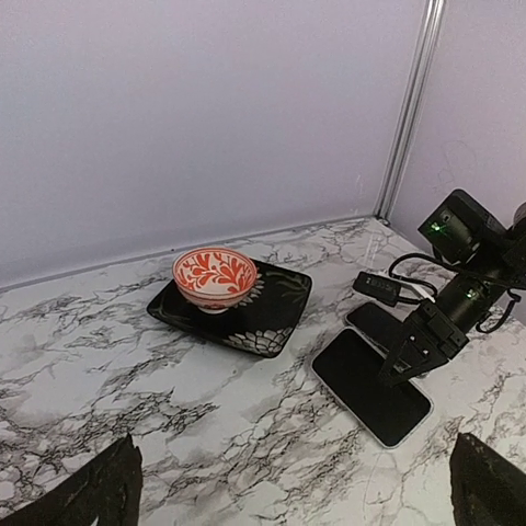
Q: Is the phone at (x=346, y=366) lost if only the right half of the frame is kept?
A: no
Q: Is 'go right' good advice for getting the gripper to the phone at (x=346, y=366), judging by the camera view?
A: yes
